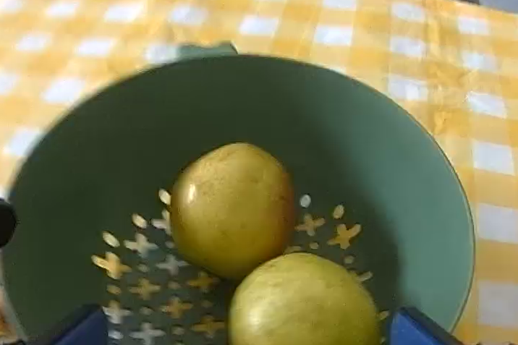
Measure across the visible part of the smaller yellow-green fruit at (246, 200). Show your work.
Physical size ≈ 6.6 cm
Endpoints: (176, 246), (288, 174)
Size in the image = √((288 - 176)² + (246 - 174)²) = 133 px
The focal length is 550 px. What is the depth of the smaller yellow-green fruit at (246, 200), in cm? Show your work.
Distance = focal length · physical size / size in the image = 550 · 6.6 / 133 = 27.3 cm
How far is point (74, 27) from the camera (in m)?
0.448
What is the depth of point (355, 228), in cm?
29.4
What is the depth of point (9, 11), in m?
0.471
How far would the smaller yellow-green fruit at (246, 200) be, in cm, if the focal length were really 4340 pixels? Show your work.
Distance = focal length · physical size / size in the image = 4340 · 6.6 / 133 = 215.4 cm
